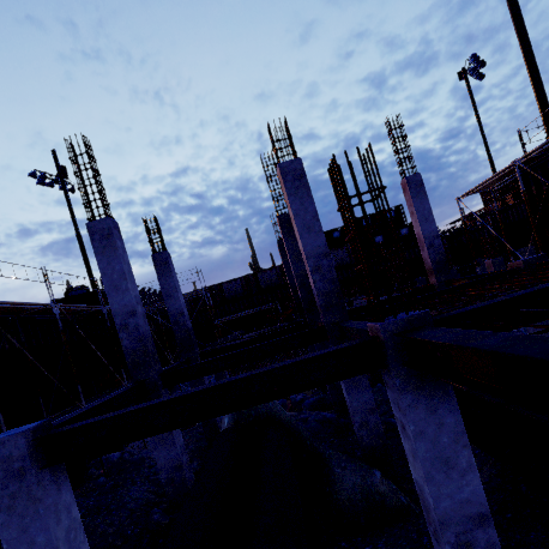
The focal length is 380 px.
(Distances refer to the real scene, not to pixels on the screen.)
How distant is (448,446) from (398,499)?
5.05 meters

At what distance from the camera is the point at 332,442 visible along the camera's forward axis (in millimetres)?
12883

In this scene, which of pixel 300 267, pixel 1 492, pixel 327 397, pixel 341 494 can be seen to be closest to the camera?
pixel 1 492

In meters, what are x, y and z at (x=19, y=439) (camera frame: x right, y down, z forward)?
(-3.02, 1.96, 4.29)

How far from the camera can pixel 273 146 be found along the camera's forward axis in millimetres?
10242

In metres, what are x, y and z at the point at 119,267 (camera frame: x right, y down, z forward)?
(-3.87, -0.12, 9.55)

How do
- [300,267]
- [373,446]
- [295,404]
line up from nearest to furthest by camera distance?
[373,446] → [300,267] → [295,404]

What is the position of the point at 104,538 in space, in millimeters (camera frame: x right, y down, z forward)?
(-4095, 6387, 8529)

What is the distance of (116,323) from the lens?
30.8ft

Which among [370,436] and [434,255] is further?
[434,255]

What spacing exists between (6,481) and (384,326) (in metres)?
4.81

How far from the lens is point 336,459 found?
359 inches

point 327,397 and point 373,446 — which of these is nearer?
point 373,446

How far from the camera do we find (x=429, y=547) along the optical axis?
6.17m

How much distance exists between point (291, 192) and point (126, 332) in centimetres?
537

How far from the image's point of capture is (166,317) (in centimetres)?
3320

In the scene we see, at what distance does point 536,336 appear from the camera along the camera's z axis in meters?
2.43

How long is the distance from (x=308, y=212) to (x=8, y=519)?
8.07 meters

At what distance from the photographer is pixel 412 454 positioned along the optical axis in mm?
4495

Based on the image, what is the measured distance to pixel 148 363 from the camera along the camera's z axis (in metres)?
9.29

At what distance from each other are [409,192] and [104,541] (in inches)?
574

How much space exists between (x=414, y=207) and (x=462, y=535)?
40.5 feet
